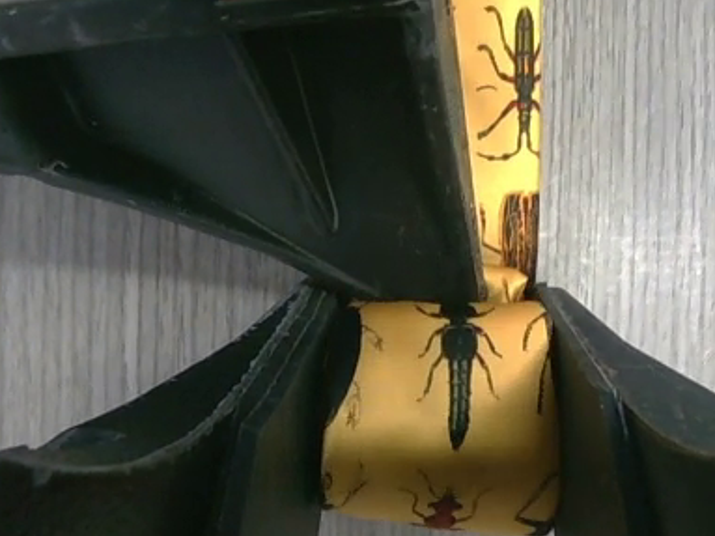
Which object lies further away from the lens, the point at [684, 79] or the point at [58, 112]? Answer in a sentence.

Comparing the point at [58, 112] and the point at [684, 79], the more distant object is the point at [684, 79].

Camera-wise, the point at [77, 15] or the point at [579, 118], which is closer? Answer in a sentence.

When the point at [77, 15] and the point at [579, 118] are compared by distance to the camera, the closer is the point at [77, 15].

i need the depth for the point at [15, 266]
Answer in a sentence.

In this image, the depth of the point at [15, 266] is roughly 6.3 in.

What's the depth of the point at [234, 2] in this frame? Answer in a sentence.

The point at [234, 2] sits 3.0 in from the camera.

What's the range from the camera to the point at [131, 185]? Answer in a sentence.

In this image, the depth of the point at [131, 185] is roughly 4.2 in.

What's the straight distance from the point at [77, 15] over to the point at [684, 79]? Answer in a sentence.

The distance separating the point at [77, 15] and the point at [684, 79] is roughly 4.8 in.

